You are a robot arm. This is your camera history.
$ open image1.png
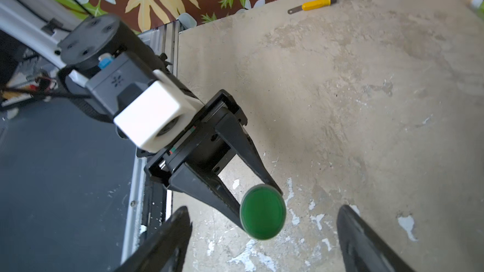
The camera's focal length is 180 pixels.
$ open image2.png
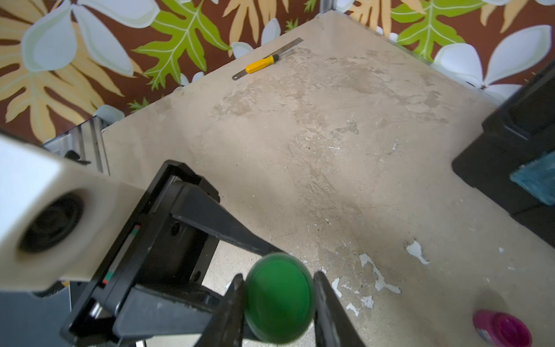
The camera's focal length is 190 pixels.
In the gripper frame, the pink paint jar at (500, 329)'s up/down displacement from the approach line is 15.1 cm down.
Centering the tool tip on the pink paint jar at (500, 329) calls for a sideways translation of 24.5 cm right.
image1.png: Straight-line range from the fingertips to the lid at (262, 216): 3.8 cm.
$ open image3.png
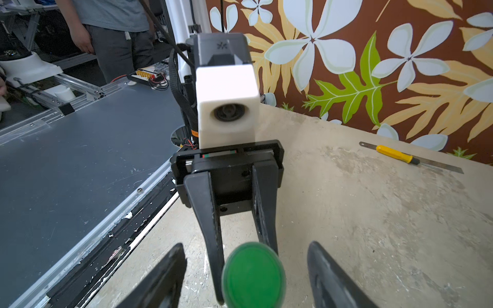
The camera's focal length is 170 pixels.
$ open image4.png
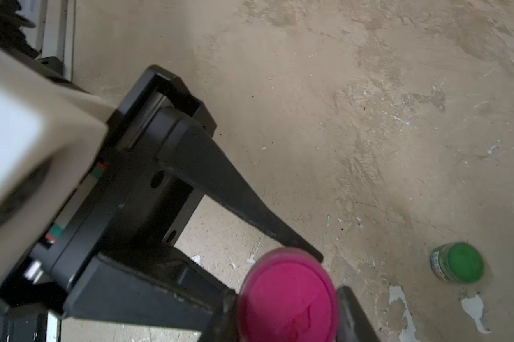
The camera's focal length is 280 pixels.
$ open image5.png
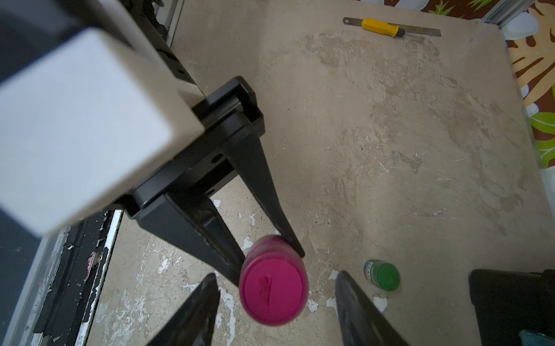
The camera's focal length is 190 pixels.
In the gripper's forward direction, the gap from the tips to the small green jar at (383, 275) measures 11.2 cm.
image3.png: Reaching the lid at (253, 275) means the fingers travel 0.4 cm right, 0.3 cm down and 1.0 cm back.
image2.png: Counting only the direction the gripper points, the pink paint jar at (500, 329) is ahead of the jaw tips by 5.9 cm.
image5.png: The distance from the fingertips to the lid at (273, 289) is 0.5 cm.
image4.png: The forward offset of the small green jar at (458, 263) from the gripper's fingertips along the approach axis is 11.7 cm.
